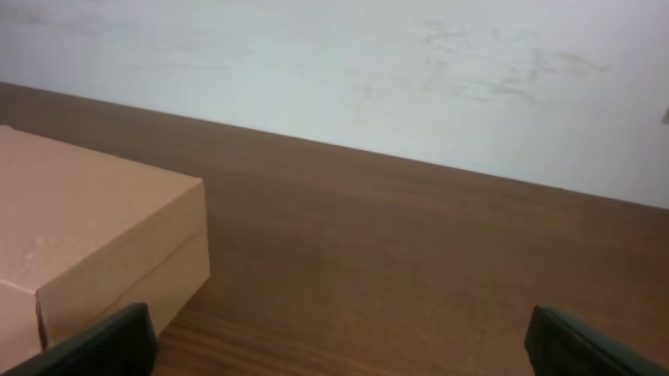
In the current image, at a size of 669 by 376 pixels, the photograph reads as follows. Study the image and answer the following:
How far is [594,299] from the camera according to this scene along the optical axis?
37.4 centimetres

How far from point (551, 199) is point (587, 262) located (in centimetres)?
14.8

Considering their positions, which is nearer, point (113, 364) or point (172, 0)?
point (113, 364)

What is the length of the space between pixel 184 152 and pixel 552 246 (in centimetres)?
49.3

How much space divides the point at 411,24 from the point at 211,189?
0.349 m

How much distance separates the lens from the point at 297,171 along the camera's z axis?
54.0 cm

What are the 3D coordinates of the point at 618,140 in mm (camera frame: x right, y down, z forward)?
(408, -68, 543)

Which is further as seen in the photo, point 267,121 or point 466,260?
point 267,121

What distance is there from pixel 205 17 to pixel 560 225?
58.8 centimetres

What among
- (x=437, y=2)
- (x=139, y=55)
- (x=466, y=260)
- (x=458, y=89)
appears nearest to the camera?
(x=466, y=260)

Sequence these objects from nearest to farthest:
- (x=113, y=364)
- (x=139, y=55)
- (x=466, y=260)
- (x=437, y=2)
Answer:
1. (x=113, y=364)
2. (x=466, y=260)
3. (x=437, y=2)
4. (x=139, y=55)

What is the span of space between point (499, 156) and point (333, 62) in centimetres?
29.2

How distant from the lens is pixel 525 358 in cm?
30.4

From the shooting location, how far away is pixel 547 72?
0.523 m

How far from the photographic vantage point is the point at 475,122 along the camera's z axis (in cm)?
57.6

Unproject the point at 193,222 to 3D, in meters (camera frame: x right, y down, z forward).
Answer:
(-0.107, 0.026, 0.298)

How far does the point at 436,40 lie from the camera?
53.5 cm

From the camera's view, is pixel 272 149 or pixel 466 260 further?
pixel 272 149

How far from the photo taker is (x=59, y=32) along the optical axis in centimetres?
65.7

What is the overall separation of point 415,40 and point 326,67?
0.138 meters

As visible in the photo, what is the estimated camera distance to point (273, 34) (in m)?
0.581

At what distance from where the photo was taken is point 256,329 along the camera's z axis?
0.993 ft

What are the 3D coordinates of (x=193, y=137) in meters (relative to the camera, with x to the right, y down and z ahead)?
(-0.218, -0.079, 0.602)
